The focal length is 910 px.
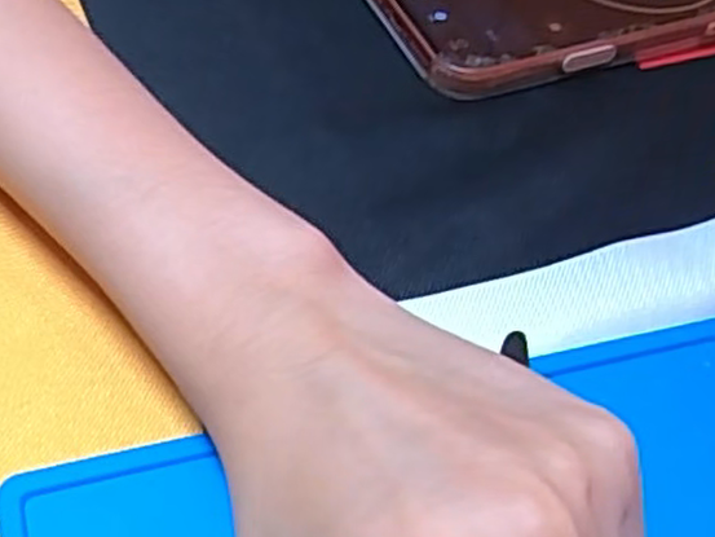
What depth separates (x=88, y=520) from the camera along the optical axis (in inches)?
7.85

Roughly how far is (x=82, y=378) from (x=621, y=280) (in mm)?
150

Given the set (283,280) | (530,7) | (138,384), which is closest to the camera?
(283,280)

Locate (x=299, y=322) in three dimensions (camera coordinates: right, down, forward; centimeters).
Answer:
(-1.2, 1.1, 18.9)

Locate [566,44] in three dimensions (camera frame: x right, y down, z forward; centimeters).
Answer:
(6.8, -7.3, 31.1)

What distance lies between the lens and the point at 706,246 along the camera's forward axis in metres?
0.274

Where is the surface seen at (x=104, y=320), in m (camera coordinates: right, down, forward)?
(-0.067, 0.014, 0.236)

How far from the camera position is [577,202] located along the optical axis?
0.278m

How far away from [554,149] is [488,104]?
0.090 ft

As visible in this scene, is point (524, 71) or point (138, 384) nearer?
point (138, 384)

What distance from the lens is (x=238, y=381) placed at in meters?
0.185

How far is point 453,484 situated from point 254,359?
5.6 centimetres

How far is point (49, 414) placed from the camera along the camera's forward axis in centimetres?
21.4

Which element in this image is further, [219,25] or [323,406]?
[219,25]

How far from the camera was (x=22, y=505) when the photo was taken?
198 millimetres

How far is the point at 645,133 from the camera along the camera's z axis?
0.303 meters

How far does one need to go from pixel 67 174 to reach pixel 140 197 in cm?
2.0

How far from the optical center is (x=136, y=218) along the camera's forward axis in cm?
20.2

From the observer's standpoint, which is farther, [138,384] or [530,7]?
[530,7]

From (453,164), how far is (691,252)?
72 millimetres

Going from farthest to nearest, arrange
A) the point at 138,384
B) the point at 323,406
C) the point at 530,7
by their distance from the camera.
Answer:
the point at 530,7 → the point at 138,384 → the point at 323,406

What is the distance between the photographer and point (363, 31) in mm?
325

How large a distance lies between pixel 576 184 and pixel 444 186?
1.57 inches
